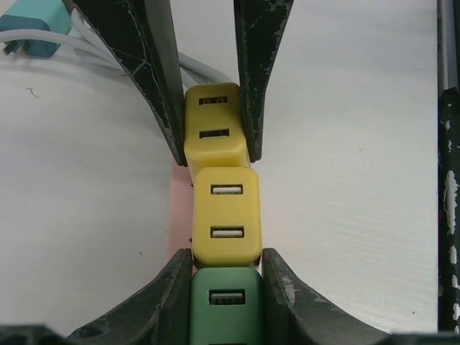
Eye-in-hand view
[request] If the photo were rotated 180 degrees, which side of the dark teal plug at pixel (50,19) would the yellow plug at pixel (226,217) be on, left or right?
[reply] left
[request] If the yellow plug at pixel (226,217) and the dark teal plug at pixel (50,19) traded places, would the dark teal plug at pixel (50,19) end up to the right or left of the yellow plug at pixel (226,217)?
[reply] right
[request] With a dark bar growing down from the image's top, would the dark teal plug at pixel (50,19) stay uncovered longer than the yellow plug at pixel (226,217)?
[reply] no
